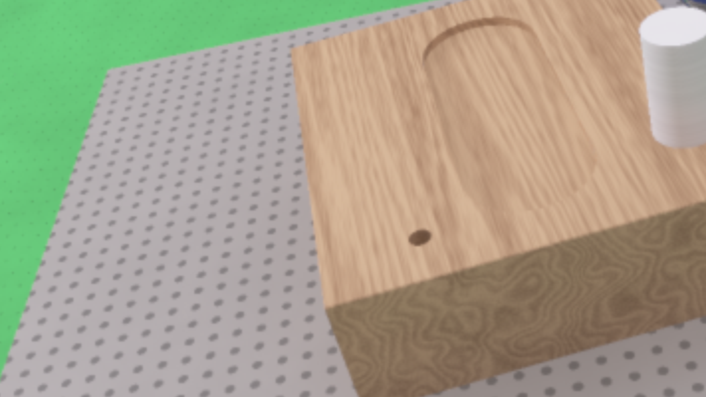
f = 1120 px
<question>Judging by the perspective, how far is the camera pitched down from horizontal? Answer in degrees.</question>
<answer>approximately 37°</answer>
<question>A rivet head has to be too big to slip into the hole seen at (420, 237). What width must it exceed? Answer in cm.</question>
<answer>approximately 0.9 cm</answer>
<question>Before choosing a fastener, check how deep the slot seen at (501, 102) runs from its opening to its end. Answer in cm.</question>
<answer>approximately 0.4 cm</answer>
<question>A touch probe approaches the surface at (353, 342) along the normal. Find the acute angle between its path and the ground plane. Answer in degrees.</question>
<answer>approximately 0°</answer>
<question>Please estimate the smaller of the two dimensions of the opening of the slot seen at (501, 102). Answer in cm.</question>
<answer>approximately 5.2 cm</answer>
